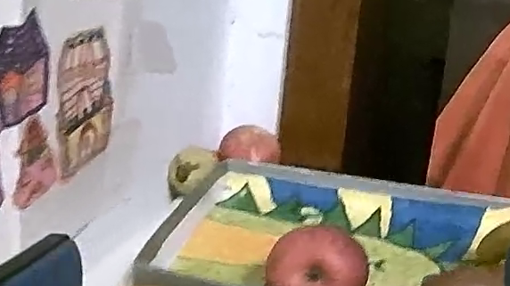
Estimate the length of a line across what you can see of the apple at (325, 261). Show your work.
Physical size ≈ 6.9 cm
Opposite edges: (266, 257), (369, 264)
Size in pixels = sqrt((369 - 266)^2 + (264 - 257)^2) = 103 px
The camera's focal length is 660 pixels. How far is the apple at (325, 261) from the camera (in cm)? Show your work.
Depth = focal length * physical size / size in pixels = 660 * 6.9 / 103 = 44.2 cm
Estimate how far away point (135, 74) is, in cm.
54.4
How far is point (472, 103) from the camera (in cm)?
93.7
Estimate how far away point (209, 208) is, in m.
0.622
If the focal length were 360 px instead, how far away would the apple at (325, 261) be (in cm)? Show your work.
Depth = focal length * physical size / size in pixels = 360 * 6.9 / 103 = 24.1 cm
